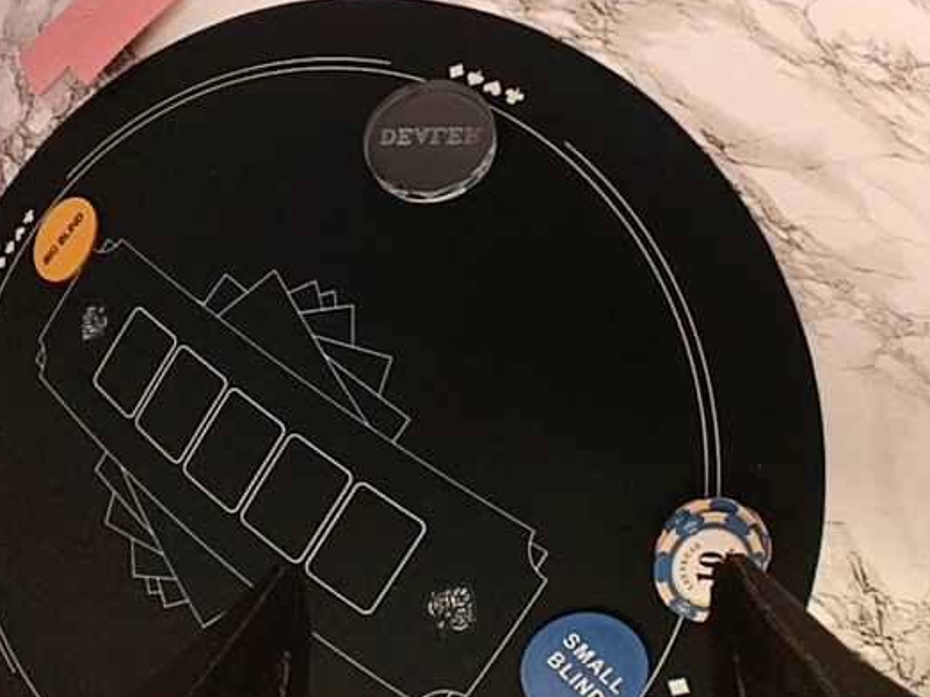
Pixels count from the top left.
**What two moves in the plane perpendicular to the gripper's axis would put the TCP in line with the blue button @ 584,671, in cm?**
right 2.9 cm, down 12.9 cm

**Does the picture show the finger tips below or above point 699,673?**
above

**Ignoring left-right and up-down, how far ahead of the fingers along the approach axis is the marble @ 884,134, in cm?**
21.0 cm

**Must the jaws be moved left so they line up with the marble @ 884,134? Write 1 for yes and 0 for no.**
0

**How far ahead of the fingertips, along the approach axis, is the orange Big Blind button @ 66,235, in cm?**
20.1 cm

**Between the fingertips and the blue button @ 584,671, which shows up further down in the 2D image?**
the blue button @ 584,671

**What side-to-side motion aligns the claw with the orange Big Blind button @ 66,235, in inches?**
left 9.4 in

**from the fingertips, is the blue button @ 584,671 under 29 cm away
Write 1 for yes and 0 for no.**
1

